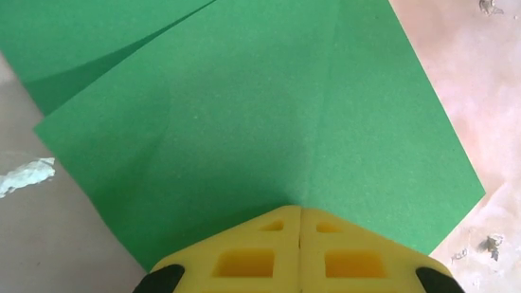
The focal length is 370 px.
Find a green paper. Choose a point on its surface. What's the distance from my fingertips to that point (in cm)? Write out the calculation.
Where the fingertips would meet: pixel (300, 227), depth ≈ 9.4 cm
Green paper: pixel (289, 95), depth ≈ 9.7 cm
Forward = object depth - fingertip depth = 9.7 - 9.4 = 0.3 cm
Right of the fingertips ≈ -0.3 cm
Down from the fingertips ≈ -3.3 cm
Total distance = √(forward² + right² + down²) = √(0.3² + (-0.3)² + (-3.3)²) = 3.3 cm
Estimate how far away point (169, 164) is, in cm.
8.3
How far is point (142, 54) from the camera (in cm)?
8.3
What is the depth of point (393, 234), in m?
0.11
